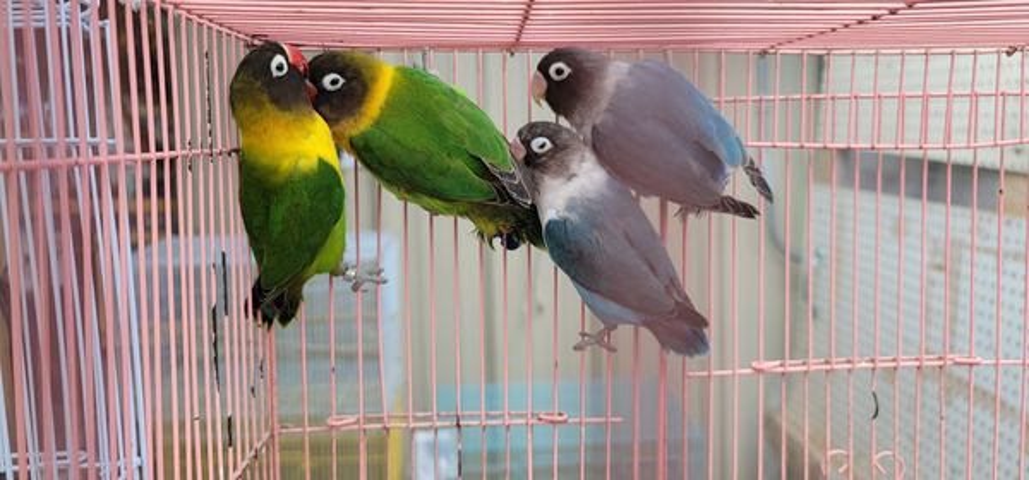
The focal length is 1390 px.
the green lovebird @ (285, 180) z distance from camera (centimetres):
66.1
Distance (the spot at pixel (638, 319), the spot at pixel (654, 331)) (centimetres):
1.3
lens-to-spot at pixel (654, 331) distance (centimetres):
68.3
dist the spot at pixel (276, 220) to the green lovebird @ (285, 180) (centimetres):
2.0
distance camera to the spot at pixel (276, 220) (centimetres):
66.6
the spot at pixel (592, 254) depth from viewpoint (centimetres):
66.6
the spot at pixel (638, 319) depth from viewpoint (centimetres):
67.6
